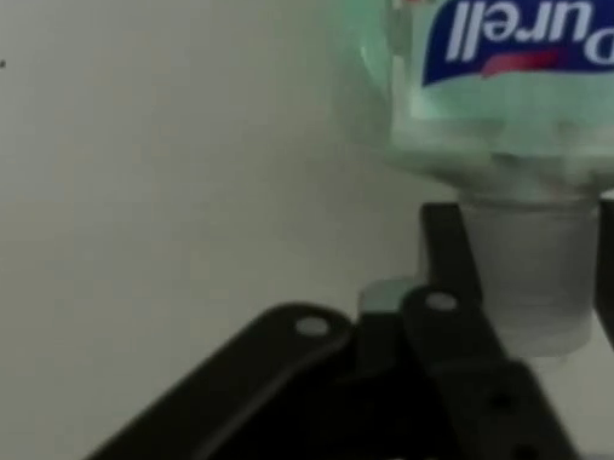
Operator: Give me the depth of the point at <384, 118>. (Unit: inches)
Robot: Somewhere near 5.7 inches.
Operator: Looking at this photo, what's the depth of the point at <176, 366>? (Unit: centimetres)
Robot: 20.9 centimetres, roughly.
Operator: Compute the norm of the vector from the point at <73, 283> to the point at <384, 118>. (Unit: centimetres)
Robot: ~9.6 centimetres
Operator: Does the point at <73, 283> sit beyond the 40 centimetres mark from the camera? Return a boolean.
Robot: False
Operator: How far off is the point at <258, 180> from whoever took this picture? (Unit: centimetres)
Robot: Depth: 19.8 centimetres.
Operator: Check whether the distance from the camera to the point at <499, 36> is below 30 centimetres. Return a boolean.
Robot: True
